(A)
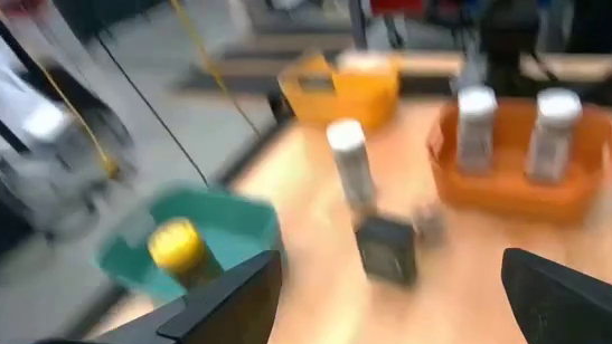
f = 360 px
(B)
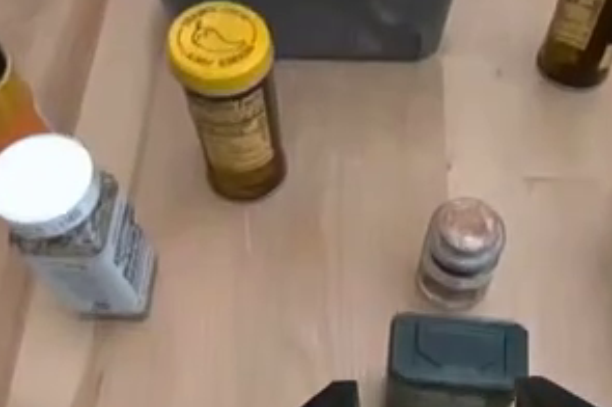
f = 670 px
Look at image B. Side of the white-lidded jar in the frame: left.
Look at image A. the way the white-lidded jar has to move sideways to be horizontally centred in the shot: left.
